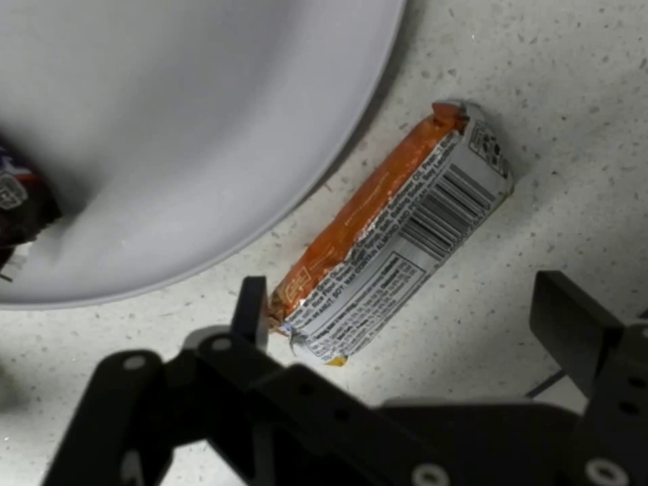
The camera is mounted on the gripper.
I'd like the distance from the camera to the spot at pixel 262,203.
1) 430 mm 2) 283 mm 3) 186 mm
3
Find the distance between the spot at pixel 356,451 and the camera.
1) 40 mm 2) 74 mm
2
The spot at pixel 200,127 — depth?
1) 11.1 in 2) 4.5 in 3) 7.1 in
3
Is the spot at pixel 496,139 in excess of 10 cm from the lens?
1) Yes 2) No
1
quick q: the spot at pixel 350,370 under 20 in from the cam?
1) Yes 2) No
1
